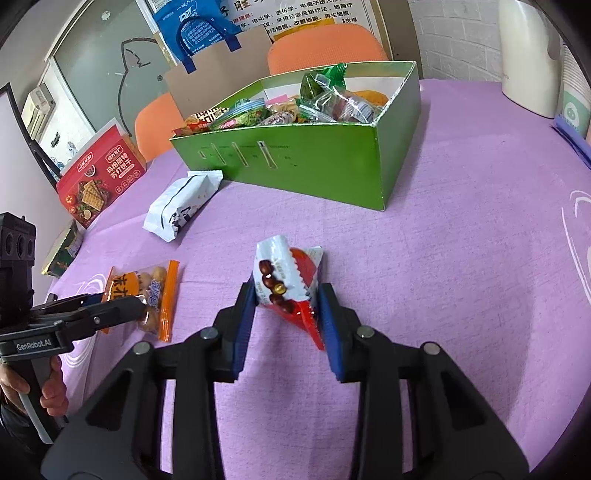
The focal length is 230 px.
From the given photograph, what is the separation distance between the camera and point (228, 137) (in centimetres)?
18.6

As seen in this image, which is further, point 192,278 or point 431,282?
point 192,278

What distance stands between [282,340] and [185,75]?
2.882 ft

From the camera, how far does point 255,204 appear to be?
210 mm

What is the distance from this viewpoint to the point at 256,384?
0.348ft

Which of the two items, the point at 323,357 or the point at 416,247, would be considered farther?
the point at 416,247

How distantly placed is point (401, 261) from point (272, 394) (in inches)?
4.25

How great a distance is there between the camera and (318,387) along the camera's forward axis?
96 mm

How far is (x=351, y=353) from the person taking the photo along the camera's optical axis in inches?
2.77

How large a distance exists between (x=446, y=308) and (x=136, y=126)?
1.20 metres

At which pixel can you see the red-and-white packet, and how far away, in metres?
(286, 281), 0.104 metres

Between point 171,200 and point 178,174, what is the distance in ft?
0.47

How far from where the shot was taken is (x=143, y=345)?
2.51 inches

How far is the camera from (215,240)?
0.646 feet

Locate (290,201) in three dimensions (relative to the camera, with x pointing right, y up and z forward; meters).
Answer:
(0.004, 0.026, 0.195)

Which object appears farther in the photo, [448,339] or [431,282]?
[431,282]

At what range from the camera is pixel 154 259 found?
21.4 cm

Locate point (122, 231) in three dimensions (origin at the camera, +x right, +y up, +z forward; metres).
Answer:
(-0.260, 0.001, 0.295)
